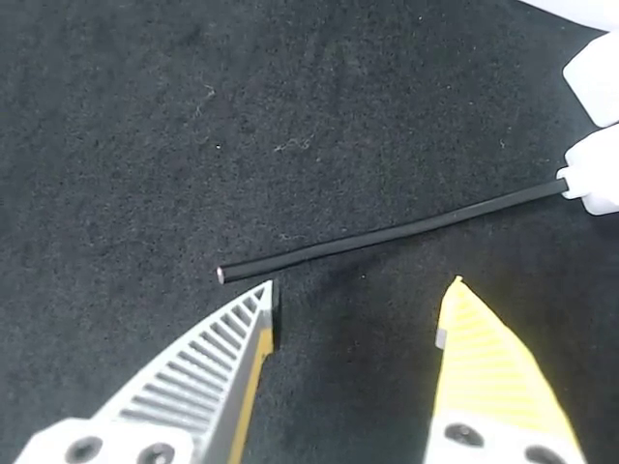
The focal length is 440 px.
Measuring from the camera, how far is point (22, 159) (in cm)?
17.1

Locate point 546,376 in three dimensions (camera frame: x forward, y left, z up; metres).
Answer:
(0.153, -0.086, -0.052)

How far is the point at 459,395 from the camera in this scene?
3.64 inches

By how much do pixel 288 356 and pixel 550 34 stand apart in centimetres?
16.4

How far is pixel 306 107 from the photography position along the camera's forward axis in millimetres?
174

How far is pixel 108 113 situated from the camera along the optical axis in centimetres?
17.4

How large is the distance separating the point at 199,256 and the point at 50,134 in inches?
3.04

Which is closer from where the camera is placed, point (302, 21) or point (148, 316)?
point (148, 316)

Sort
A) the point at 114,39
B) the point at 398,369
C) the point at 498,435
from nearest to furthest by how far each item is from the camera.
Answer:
1. the point at 498,435
2. the point at 398,369
3. the point at 114,39

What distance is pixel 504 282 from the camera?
159mm

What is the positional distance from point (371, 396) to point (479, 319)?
5.5cm

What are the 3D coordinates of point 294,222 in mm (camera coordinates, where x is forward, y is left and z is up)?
(165, 2, 2)

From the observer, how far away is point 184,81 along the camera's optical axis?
0.18 metres

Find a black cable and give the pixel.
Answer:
(387, 235)

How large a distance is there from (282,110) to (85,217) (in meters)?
0.09

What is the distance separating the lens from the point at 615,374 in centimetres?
15.3

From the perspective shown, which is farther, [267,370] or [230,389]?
[267,370]

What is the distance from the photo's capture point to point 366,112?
17.3cm
